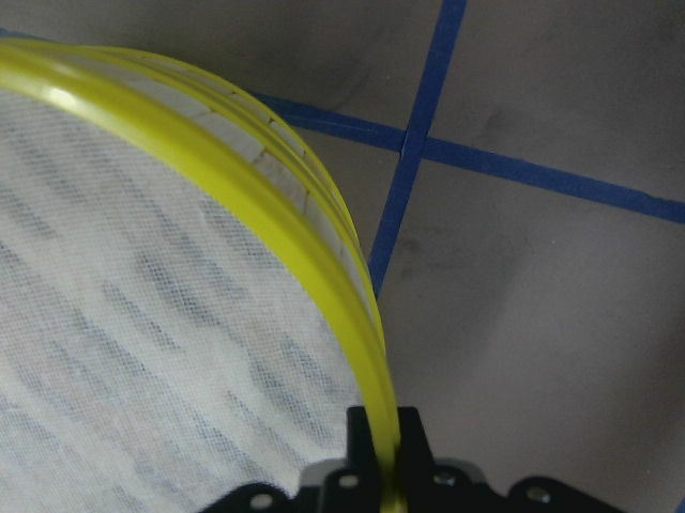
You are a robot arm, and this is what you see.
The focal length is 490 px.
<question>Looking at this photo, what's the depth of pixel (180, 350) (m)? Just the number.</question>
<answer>0.158</answer>
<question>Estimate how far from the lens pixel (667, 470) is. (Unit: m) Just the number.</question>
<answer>0.300</answer>
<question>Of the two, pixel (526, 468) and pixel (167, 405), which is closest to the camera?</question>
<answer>pixel (167, 405)</answer>
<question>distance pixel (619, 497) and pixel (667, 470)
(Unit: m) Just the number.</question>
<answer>0.033</answer>
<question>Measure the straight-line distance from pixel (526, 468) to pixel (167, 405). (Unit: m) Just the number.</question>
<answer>0.223</answer>
